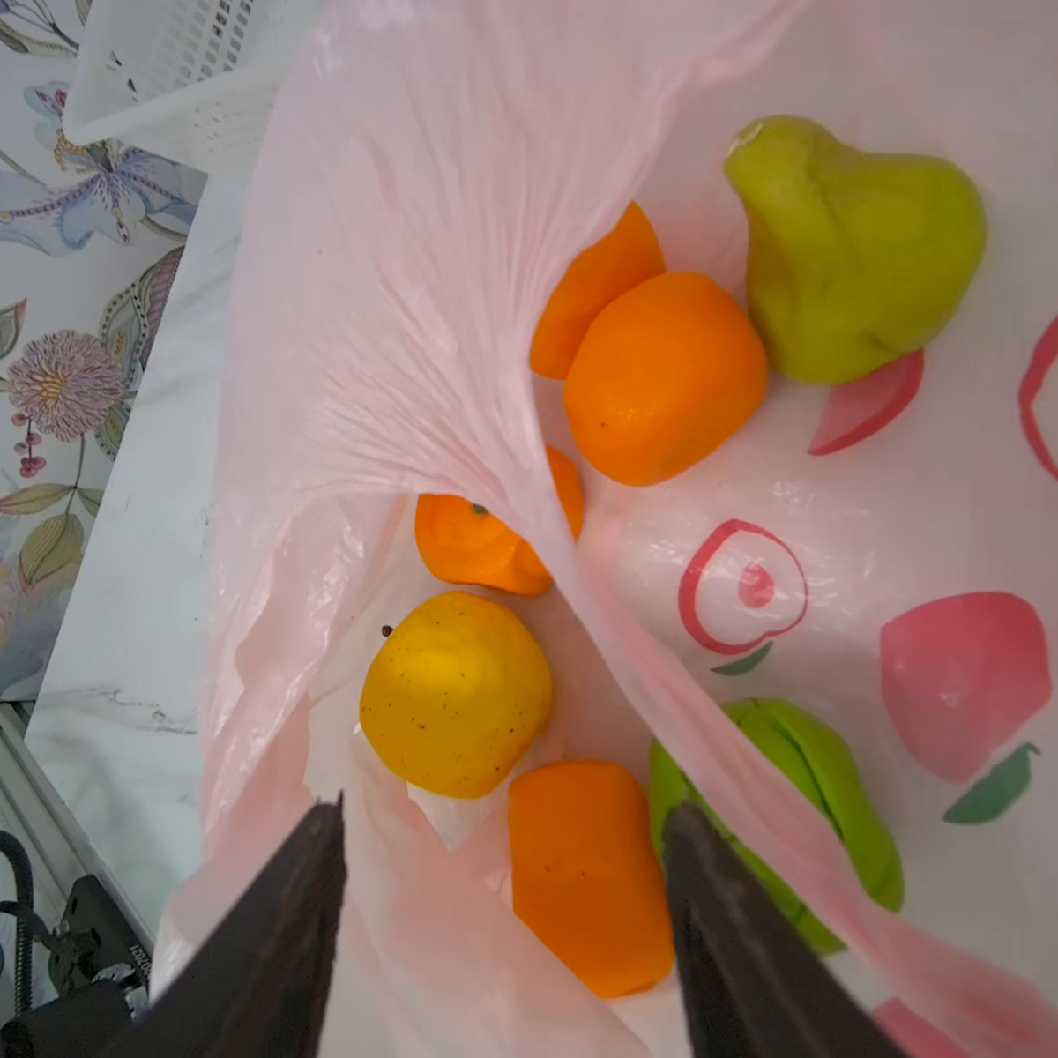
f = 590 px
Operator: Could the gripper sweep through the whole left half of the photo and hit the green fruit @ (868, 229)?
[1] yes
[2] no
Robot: 2
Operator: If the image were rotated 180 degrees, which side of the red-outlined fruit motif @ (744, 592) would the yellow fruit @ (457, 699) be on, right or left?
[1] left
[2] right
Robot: 2
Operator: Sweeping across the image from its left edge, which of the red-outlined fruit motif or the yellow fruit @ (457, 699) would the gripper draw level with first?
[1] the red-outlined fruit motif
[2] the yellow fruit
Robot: 2
